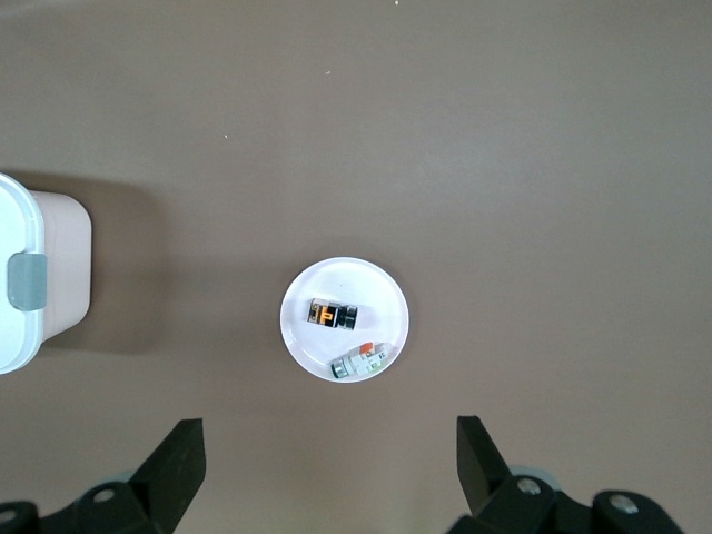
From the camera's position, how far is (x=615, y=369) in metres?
0.634

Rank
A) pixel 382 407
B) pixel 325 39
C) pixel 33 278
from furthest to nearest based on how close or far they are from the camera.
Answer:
pixel 382 407 > pixel 325 39 > pixel 33 278

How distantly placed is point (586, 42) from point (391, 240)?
0.374 meters

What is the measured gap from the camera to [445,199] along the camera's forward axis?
0.609 metres

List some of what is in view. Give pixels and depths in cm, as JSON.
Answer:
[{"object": "white box", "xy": [22, 223], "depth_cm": 47.5}, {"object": "orange switch", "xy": [332, 315], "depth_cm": 60.5}, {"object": "pink plate", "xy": [378, 292], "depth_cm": 62.6}]

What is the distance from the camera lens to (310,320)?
616 millimetres

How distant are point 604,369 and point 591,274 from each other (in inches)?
5.78

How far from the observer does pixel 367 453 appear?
0.664 m

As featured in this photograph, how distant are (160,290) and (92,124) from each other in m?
0.256

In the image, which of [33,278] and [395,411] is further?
[395,411]

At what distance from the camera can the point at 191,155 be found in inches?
24.07

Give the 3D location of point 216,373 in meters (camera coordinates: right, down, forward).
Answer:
(-0.216, 0.159, 0.654)

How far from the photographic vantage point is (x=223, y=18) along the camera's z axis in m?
0.585

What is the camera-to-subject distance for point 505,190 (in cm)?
60.4

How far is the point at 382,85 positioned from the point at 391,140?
7.6cm

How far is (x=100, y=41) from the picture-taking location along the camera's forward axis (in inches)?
23.38

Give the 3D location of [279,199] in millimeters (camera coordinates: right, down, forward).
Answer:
(-112, -99, 616)

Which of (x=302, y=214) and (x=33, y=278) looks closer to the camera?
(x=33, y=278)
